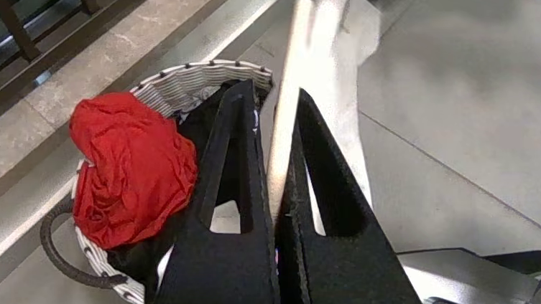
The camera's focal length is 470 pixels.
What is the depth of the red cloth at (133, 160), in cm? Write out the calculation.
Physical size ≈ 20.8 cm
Edge pixels: (131, 94), (137, 241)
Apparent size = √((137 - 131)² + (241 - 94)²) = 147 px
Distance = focal length × physical size / apparent size = 470 × 20.8 / 147 = 66.5 cm
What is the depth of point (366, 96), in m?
1.078
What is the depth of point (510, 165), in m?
0.981
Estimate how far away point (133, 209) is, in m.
0.609
